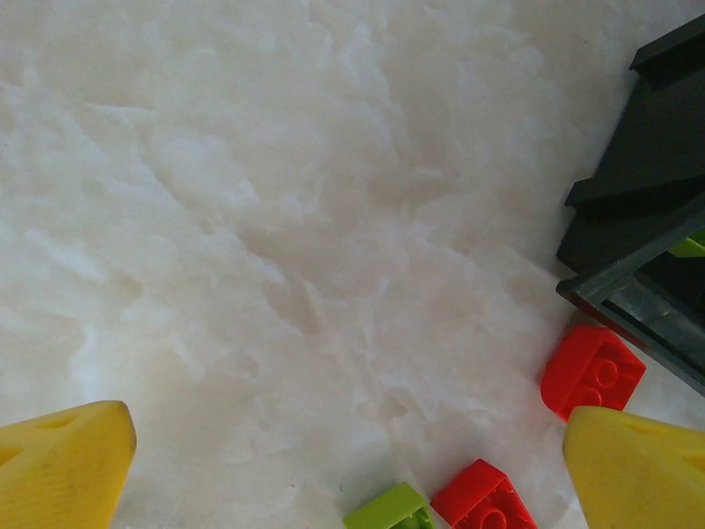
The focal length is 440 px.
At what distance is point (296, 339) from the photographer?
0.181 metres

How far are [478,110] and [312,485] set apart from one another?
7.40 inches

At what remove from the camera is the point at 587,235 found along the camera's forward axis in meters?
0.208

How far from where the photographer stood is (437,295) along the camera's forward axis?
201 millimetres

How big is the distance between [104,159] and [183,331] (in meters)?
0.071

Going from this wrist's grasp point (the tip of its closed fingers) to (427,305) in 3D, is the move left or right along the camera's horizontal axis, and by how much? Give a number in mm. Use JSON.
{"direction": "right", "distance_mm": 37}

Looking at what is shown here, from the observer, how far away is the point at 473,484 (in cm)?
18.7

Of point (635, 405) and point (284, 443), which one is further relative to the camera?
point (635, 405)

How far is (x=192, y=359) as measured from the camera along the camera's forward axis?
0.552 feet

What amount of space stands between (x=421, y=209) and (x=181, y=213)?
10.4 centimetres

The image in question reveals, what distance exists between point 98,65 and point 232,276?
9.4cm

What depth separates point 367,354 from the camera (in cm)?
19.0

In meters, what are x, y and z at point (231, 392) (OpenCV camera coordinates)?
(-0.045, 0.050, 0.172)

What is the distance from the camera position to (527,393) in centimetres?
21.4

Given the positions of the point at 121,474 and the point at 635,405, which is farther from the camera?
the point at 635,405

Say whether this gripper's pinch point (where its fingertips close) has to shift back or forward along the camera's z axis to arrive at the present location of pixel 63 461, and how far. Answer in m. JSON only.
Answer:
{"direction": "back", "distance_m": 0.021}

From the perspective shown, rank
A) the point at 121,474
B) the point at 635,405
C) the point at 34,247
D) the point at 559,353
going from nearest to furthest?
1. the point at 121,474
2. the point at 34,247
3. the point at 559,353
4. the point at 635,405

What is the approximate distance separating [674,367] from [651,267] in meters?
0.057

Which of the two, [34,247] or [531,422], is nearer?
[34,247]

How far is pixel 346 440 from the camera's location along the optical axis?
0.185 m

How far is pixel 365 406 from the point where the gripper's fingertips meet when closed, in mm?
99

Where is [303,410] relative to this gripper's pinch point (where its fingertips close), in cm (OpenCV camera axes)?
(-1.8, 2.5, 8.7)

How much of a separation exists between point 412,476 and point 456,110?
0.171 meters

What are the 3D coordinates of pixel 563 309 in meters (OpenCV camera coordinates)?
(0.113, 0.021, 0.222)

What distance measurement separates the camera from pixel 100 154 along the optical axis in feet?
0.529

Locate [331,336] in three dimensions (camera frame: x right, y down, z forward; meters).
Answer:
(-0.006, 0.029, 0.185)

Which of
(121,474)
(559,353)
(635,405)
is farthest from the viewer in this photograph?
(635,405)
